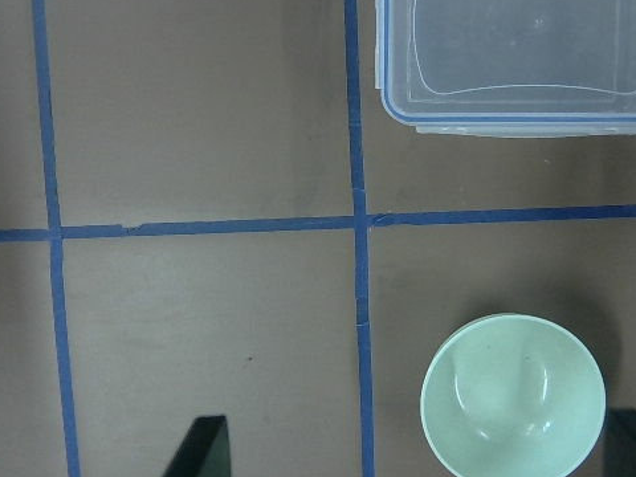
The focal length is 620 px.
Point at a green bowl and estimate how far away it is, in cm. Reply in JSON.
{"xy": [513, 396], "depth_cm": 49.9}
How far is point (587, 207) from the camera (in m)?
0.49
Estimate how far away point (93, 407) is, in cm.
50.8
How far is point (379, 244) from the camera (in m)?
0.49
